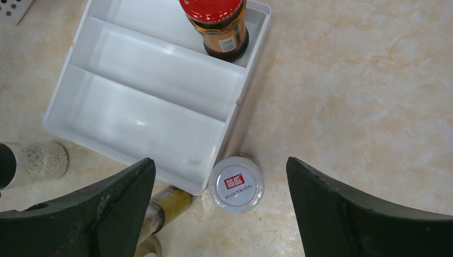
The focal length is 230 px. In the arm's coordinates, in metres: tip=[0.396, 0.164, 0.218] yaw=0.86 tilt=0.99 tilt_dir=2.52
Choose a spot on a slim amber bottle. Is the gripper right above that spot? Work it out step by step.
Slim amber bottle: pixel (165, 206)
Spot straight below the gripper: (234, 159)
Offset right in the picture ≈ -0.079 m
Offset up in the picture ≈ -0.054 m
Picture right, in the arm's axes = (cos(yaw), sin(yaw)) = (cos(0.86), sin(0.86)) = (0.652, 0.758)
Picture up, in the arm's axes = (-sin(yaw), cos(yaw)) = (-0.758, 0.652)
Move = offset right · picture right + offset up · picture up = -0.079 · (0.652, 0.758) + (-0.054) · (-0.758, 0.652) = (-0.011, -0.095) m
Target = tip + move = (0.396, 0.164) + (-0.011, -0.095) = (0.385, 0.069) m
Length of the move = √((-0.011)² + (-0.095)²) = 0.096 m
Lined up (within 0.02 m)? 0.096 ≥ 0.02, so no
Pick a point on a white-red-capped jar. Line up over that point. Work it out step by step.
White-red-capped jar: pixel (236, 184)
Spot straight below the gripper: (234, 159)
Offset right in the picture ≈ 0.002 m
Offset up in the picture ≈ -0.027 m
Picture right, in the arm's axes = (cos(yaw), sin(yaw)) = (cos(0.86), sin(0.86)) = (0.652, 0.758)
Picture up, in the arm's axes = (-sin(yaw), cos(yaw)) = (-0.758, 0.652)
Move = offset right · picture right + offset up · picture up = 0.002 · (0.652, 0.758) + (-0.027) · (-0.758, 0.652) = (0.022, -0.016) m
Target = tip + move = (0.396, 0.164) + (0.022, -0.016) = (0.418, 0.148) m
Length of the move = √(0.022² + (-0.016)²) = 0.027 m
Lined up before moving (within 0.02 m)? 0.027 ≥ 0.02, so no
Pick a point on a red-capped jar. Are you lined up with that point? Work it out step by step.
Red-capped jar: pixel (216, 21)
Spot straight below the gripper: (234, 159)
Offset right in the picture ≈ -0.014 m
Offset up in the picture ≈ 0.132 m
Picture right, in the arm's axes = (cos(yaw), sin(yaw)) = (cos(0.86), sin(0.86)) = (0.652, 0.758)
Picture up, in the arm's axes = (-sin(yaw), cos(yaw)) = (-0.758, 0.652)
Move = offset right · picture right + offset up · picture up = -0.014 · (0.652, 0.758) + 0.132 · (-0.758, 0.652) = (-0.109, 0.075) m
Target = tip + move = (0.396, 0.164) + (-0.109, 0.075) = (0.287, 0.239) m
Length of the move = √((-0.109)² + 0.075²) = 0.132 m
Lined up (within 0.02 m)? 0.132 ≥ 0.02, so no
